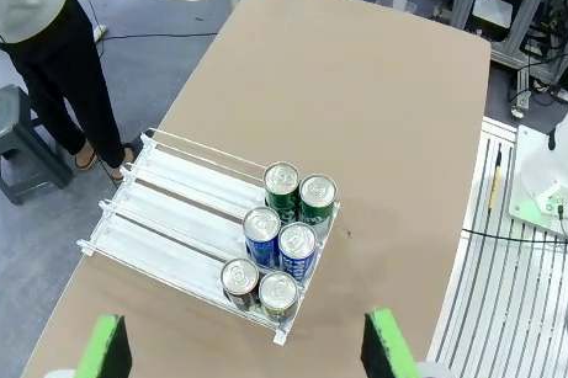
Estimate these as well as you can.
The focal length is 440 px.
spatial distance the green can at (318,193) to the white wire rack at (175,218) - 27.2 cm.
